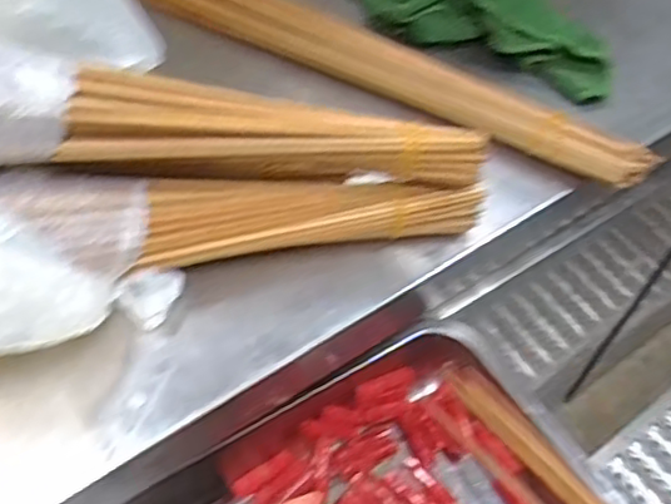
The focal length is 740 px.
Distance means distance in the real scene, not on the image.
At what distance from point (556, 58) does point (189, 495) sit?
15.25 inches

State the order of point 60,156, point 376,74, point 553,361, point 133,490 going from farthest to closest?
point 553,361
point 376,74
point 133,490
point 60,156

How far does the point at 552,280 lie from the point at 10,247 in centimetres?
59.4

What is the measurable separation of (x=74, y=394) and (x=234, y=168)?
14.6 centimetres

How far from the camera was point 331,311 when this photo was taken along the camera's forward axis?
0.417 metres

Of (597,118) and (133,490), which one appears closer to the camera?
(133,490)

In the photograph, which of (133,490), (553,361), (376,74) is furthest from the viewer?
(553,361)

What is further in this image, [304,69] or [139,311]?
[304,69]

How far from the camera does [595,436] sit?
51.25 inches

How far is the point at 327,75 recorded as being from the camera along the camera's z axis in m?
0.533

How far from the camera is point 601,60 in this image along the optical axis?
1.725 ft

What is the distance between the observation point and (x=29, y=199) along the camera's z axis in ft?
1.186

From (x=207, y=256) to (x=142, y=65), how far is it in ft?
0.387

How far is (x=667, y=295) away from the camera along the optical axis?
1387 millimetres

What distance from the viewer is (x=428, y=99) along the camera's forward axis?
1.640 feet

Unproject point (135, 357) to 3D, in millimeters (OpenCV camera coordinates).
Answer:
(-107, 56, 387)

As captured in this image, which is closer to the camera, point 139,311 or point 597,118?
point 139,311

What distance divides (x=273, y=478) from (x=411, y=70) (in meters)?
0.280

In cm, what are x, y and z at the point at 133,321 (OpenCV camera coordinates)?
(-10.8, 3.7, 38.7)

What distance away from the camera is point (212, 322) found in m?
0.396

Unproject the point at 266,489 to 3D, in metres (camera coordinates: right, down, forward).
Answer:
(-0.043, 0.144, 0.444)

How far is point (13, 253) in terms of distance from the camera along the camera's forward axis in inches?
12.96

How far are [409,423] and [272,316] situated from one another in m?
0.146
